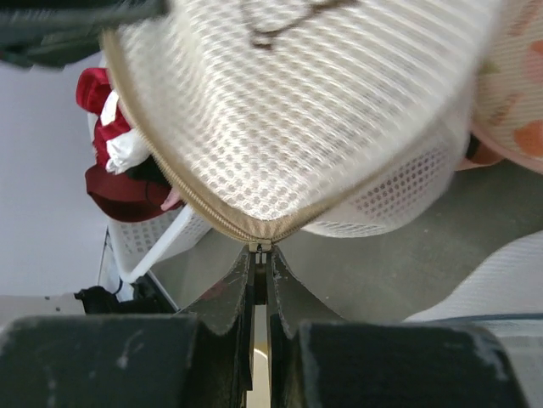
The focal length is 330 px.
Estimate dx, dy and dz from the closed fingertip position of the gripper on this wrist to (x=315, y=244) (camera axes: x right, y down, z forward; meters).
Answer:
(0.050, 0.019, 0.201)

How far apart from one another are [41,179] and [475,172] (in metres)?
0.75

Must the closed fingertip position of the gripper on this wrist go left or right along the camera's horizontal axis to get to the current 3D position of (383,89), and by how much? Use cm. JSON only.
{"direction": "right", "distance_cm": 4.8}

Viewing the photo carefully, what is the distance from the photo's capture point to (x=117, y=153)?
1.275ft

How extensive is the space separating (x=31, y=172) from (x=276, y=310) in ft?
2.45

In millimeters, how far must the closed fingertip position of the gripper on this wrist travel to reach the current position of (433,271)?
179

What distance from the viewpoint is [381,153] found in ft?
0.43

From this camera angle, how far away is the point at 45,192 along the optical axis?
0.68 metres

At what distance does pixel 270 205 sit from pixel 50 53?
4.91 inches

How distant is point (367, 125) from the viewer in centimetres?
13.3

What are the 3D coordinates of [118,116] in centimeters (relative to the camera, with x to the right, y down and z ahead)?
(-16.2, -9.6, 35.0)

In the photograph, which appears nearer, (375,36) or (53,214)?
(375,36)

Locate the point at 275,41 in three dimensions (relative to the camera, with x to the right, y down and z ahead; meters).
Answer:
(0.002, -0.069, 0.139)

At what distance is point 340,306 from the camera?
0.33 meters

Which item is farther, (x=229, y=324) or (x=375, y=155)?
(x=375, y=155)

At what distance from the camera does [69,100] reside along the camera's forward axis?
25.00 inches

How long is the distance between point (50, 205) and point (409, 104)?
0.77 metres

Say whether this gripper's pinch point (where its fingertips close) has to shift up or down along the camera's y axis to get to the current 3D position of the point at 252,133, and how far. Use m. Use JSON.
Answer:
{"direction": "up", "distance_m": 0.051}

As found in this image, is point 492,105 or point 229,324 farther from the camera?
point 492,105

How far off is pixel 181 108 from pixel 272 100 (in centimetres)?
4.2

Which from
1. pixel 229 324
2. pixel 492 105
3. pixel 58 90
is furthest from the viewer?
pixel 58 90

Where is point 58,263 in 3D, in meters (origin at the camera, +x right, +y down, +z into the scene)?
(-0.493, 0.129, 0.760)

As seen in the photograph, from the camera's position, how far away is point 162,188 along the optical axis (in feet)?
1.48

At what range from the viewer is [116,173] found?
424 mm

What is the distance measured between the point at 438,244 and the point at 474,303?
0.188ft

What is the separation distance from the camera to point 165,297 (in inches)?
22.93

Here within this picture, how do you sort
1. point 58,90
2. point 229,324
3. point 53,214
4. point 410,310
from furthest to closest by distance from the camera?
1. point 53,214
2. point 58,90
3. point 410,310
4. point 229,324
